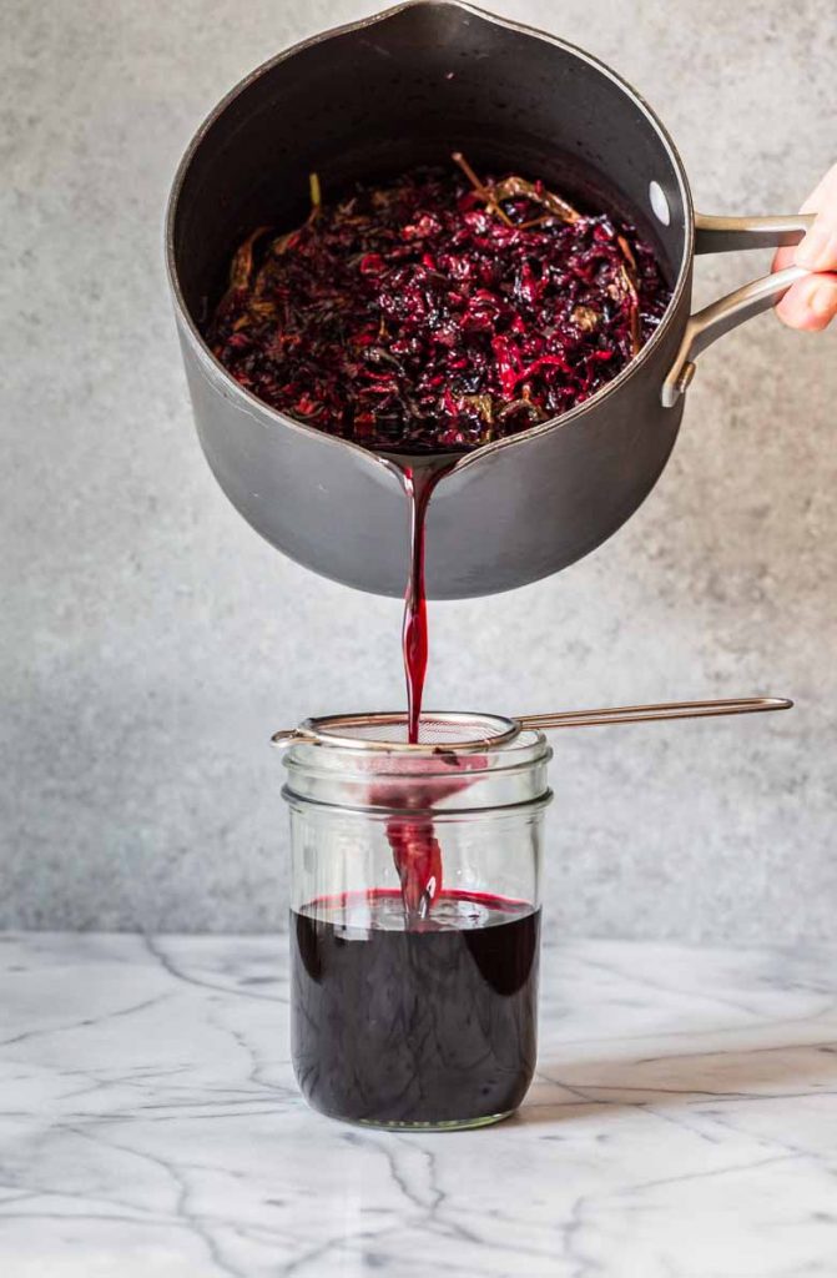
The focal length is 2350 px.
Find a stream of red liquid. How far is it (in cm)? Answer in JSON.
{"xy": [413, 637], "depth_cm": 75.5}
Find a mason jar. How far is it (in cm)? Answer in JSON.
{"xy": [413, 926], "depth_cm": 70.4}
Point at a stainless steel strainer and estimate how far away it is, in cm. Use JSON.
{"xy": [494, 728], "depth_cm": 74.5}
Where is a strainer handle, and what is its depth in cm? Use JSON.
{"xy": [656, 712], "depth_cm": 78.5}
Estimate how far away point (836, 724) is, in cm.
92.0
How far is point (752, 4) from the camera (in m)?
0.891
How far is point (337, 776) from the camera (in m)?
0.710
